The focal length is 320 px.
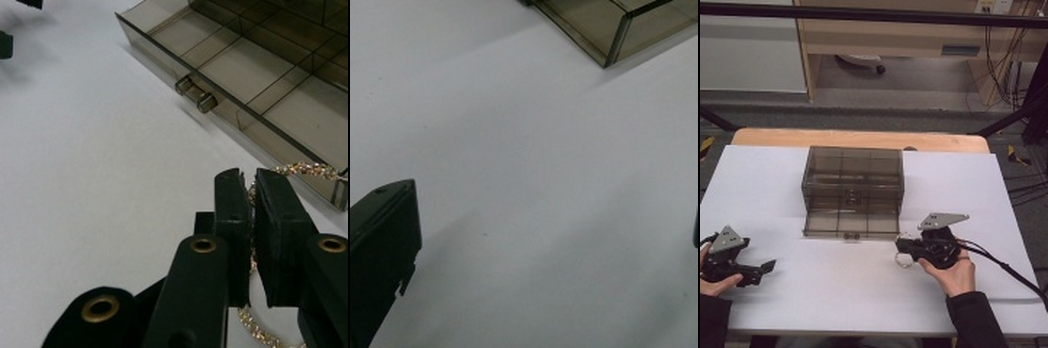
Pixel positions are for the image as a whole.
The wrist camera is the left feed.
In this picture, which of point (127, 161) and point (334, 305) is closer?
point (334, 305)

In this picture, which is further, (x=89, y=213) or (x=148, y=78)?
(x=148, y=78)

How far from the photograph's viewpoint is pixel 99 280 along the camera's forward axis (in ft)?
0.557

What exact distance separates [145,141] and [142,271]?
88 mm

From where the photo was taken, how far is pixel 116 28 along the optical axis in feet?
1.013

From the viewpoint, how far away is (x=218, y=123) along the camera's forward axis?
0.672 ft

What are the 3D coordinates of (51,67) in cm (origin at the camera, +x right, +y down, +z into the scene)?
(-10.8, -9.5, 30.0)

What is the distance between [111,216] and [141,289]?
0.159ft

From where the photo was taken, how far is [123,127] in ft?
0.751

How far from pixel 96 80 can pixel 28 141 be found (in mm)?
71

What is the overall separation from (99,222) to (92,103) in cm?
10.6

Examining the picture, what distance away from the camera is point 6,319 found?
0.570 ft

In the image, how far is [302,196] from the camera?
0.160 m

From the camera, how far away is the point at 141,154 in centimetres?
21.0

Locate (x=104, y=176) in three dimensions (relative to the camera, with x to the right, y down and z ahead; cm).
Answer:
(-4.3, 0.1, 20.9)

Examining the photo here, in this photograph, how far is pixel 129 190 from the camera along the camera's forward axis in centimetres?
19.6
